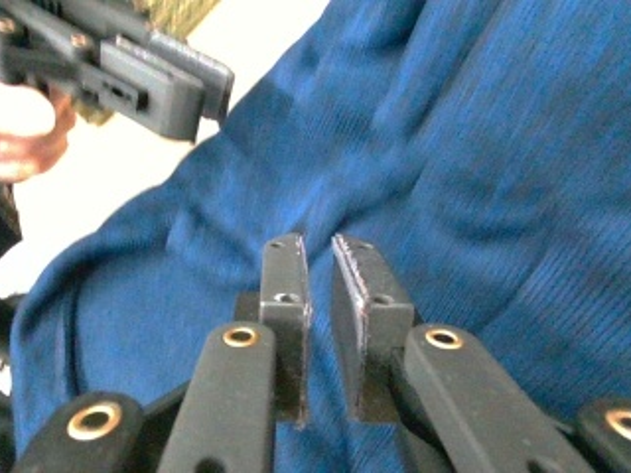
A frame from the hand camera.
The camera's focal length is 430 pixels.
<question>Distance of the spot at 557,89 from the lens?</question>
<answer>15.9 cm.</answer>
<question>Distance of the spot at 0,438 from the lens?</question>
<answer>32.0 cm.</answer>
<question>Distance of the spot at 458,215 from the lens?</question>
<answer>15.9 cm.</answer>
